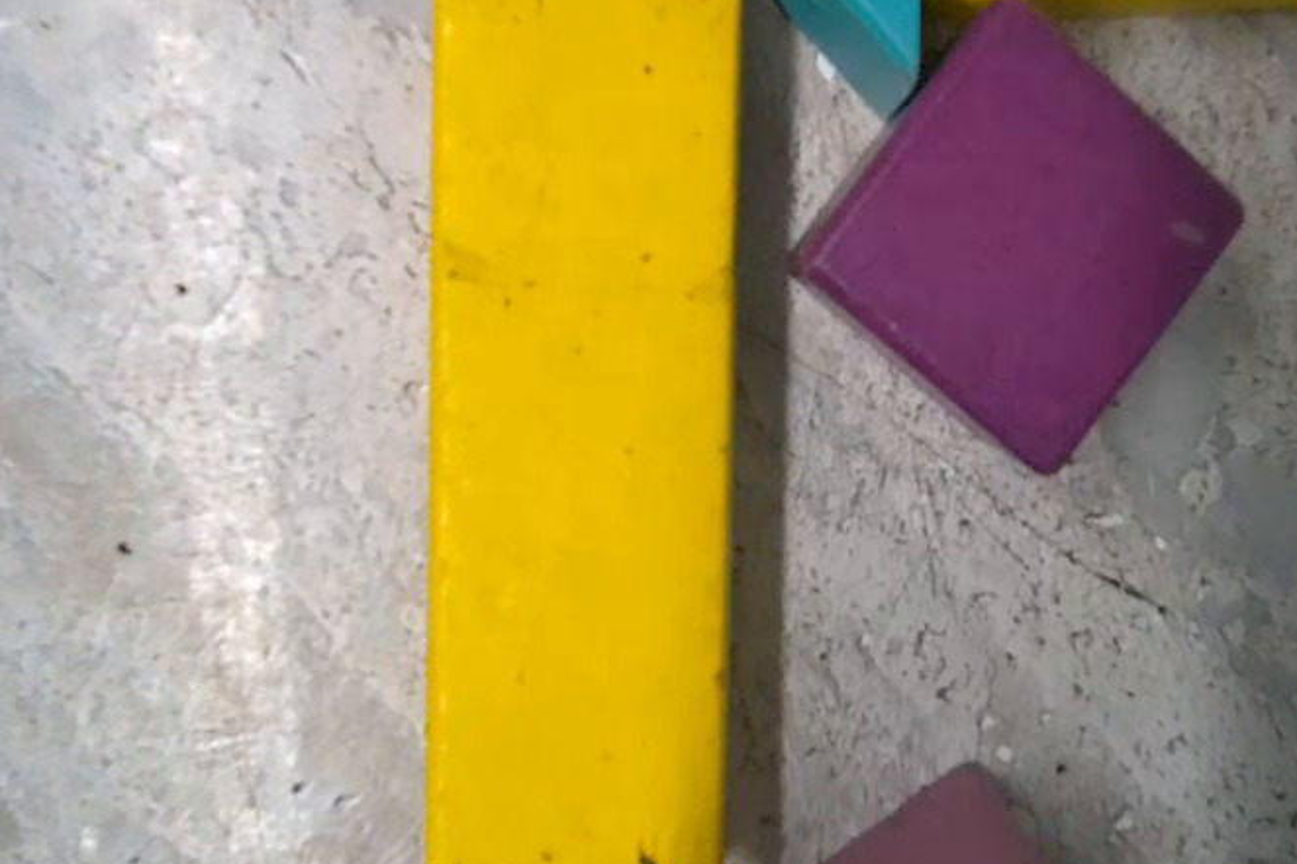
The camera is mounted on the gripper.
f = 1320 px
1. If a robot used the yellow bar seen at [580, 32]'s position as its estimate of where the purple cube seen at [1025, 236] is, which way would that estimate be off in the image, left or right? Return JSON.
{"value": "left"}
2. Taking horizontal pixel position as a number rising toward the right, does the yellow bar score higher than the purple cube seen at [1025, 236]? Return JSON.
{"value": "no"}
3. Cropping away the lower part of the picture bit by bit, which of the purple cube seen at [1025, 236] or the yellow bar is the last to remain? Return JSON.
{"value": "the yellow bar"}
